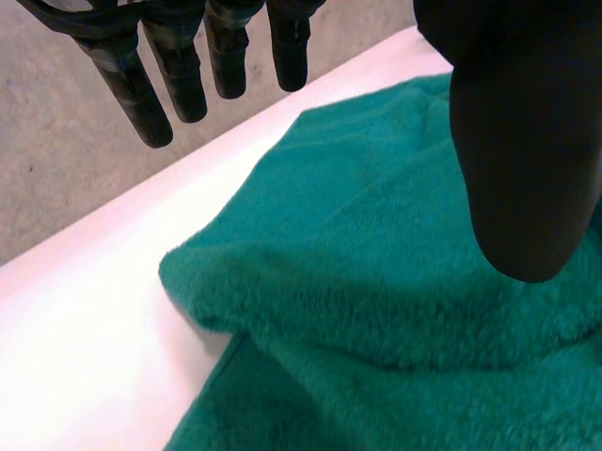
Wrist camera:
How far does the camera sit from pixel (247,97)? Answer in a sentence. Pixel (247,97) has a depth from the camera of 723 mm.
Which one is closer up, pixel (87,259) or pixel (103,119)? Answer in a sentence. In this photo, of pixel (87,259) and pixel (103,119), the one closer to the camera is pixel (87,259).
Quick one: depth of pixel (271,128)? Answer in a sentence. Seen from the camera, pixel (271,128) lies at a depth of 607 mm.
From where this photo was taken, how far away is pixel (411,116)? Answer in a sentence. The photo places pixel (411,116) at a depth of 400 mm.
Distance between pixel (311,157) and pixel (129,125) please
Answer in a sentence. The distance separating pixel (311,157) and pixel (129,125) is roughly 377 mm.
